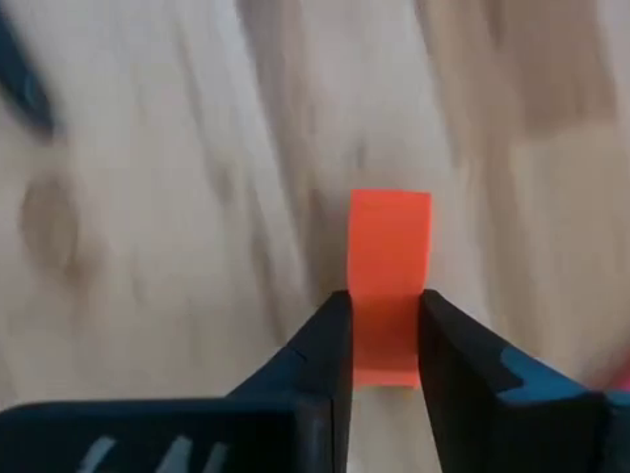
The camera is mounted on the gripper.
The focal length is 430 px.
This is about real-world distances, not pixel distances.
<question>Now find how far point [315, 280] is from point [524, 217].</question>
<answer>5.7 centimeters</answer>
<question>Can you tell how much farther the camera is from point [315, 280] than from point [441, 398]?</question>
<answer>3.3 centimeters</answer>
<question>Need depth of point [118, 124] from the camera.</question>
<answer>11.7 centimeters</answer>
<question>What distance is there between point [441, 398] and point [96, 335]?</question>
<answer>9.4 centimeters</answer>
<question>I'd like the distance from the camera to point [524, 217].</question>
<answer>10.5 centimeters</answer>
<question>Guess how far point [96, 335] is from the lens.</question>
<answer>12.1 centimeters</answer>
